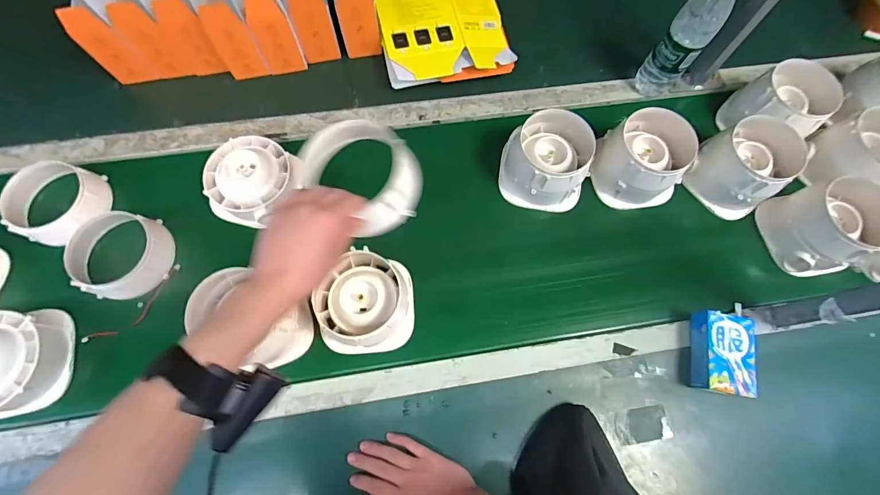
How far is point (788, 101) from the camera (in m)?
0.636
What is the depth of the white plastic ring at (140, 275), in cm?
58.6
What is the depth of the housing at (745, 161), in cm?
63.8
